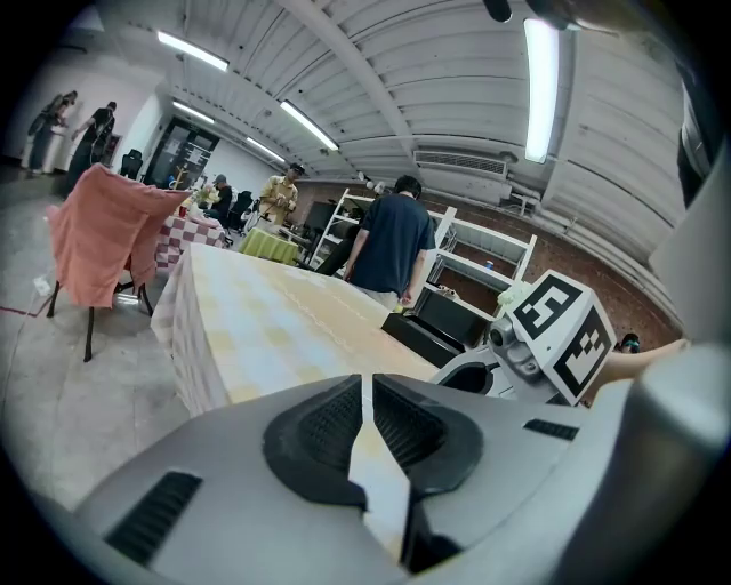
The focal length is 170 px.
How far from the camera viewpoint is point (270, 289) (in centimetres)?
29.9

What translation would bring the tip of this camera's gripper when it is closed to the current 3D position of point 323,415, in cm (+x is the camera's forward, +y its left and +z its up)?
(-3.9, 2.8, -0.5)

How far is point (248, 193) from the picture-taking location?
9.909ft

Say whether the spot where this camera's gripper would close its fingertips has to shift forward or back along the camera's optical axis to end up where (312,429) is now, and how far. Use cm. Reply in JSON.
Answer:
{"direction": "back", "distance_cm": 4.5}

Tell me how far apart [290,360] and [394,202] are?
1031 millimetres

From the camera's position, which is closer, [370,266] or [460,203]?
[370,266]

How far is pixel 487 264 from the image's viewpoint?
1.623 meters

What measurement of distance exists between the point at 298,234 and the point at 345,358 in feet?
15.068

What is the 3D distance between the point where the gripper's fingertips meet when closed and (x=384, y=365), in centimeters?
15.9

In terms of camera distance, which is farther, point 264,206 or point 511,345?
point 264,206

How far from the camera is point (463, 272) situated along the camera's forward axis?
2188 millimetres

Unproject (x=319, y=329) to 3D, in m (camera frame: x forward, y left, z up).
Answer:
(0.262, 0.072, -0.059)

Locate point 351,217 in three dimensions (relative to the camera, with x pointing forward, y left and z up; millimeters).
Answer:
(2884, 246, 1310)

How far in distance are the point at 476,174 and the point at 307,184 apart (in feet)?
15.552

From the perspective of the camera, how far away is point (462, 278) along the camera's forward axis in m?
2.244

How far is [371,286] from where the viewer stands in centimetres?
101.0

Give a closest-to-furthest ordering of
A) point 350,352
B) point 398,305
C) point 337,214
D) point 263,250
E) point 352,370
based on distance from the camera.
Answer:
point 352,370
point 350,352
point 398,305
point 263,250
point 337,214

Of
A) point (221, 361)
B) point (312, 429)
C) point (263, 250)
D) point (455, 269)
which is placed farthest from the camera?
point (455, 269)

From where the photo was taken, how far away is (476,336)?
1502 mm

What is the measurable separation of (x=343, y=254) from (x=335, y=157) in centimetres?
379.8

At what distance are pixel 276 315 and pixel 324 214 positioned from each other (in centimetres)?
394.6

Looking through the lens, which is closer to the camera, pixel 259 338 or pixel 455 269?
pixel 259 338

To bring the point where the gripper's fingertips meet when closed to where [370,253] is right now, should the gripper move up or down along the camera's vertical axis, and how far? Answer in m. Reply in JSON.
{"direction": "up", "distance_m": 0.285}

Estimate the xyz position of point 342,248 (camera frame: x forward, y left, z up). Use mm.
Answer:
(1081, 149, 280)

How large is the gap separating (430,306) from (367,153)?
3201mm

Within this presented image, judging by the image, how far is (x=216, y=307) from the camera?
16.7cm

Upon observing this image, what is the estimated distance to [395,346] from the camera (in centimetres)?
34.8
